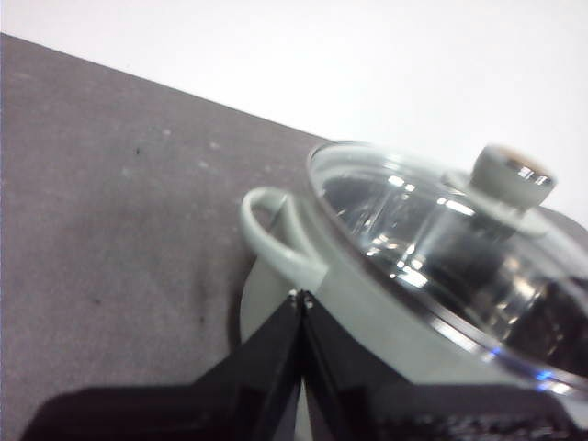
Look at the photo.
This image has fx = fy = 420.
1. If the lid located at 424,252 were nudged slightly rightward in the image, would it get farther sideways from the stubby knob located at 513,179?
no
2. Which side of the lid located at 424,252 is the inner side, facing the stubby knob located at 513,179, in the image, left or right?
right
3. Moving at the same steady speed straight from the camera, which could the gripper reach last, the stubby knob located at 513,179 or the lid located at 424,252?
the lid
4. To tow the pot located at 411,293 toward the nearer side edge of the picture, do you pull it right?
yes
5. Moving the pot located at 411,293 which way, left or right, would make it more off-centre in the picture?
right
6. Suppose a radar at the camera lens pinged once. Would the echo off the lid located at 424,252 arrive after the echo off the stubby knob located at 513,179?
yes
